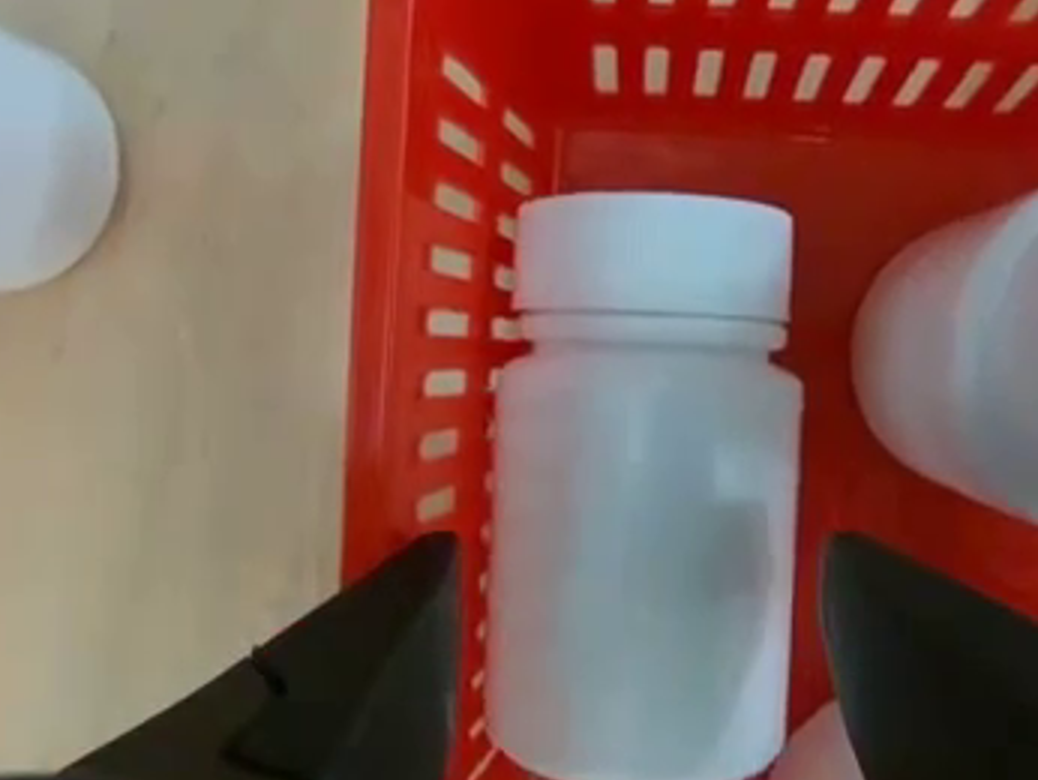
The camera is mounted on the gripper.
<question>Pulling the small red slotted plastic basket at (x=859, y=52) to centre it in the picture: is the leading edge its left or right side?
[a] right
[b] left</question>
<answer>[b]</answer>
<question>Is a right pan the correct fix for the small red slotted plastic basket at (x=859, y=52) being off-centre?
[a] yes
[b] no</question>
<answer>[a]</answer>
